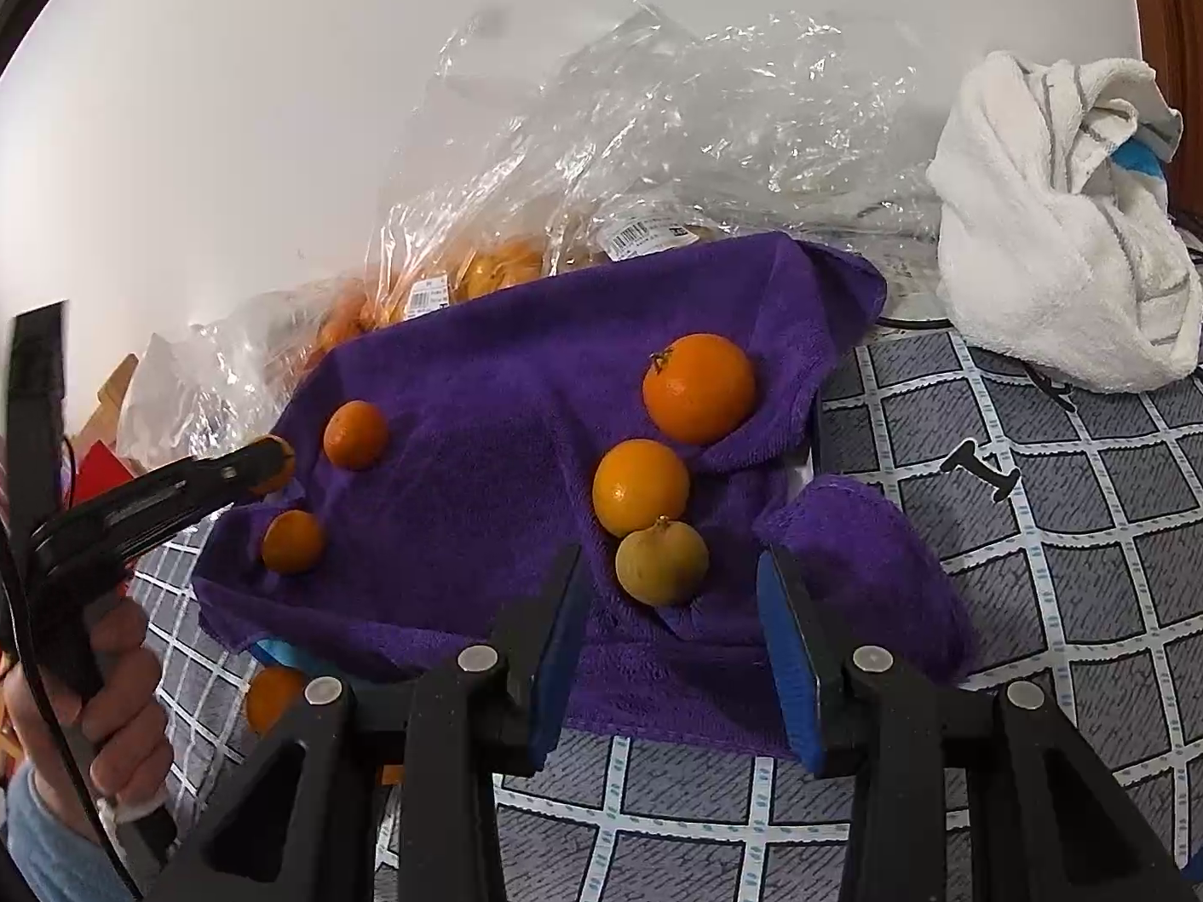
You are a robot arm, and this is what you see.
Query: Thinking about the purple towel at (x=504, y=398), would the yellow-green fruit at (x=661, y=563) need to go farther away from the camera or closer to the camera to end up in the same spot?
Result: farther
Query: To end up at the dull yellowish-brown round fruit at (x=291, y=544), should the white cloth at (x=1068, y=271) be nudged left or right?
Result: left
Query: Which way in the image, up or down, should the robot move the dull yellowish-brown round fruit at (x=291, y=544) to put it at the white cloth at (x=1068, y=271)?
Result: up
Query: I need to know whether the yellow-green fruit at (x=661, y=563) is narrow enough for fingers that open to 6.3 cm. Is it?
Result: yes
Query: To get to the purple towel at (x=504, y=398), what vertical direction in the photo does the dull yellowish-brown round fruit at (x=291, y=544) need to move in?
Result: up
Query: In the photo, is the white cloth at (x=1068, y=271) right or left of the yellow-green fruit at (x=661, y=563)?
Result: right
Query: Across the image, toward the dull yellowish-brown round fruit at (x=291, y=544), which way does the purple towel at (x=504, y=398) need to go? Left or right?
Result: left
Query: To bring the white cloth at (x=1068, y=271) over to the yellow-green fruit at (x=661, y=563), does the robot need to move it down or up in the image?
Result: down
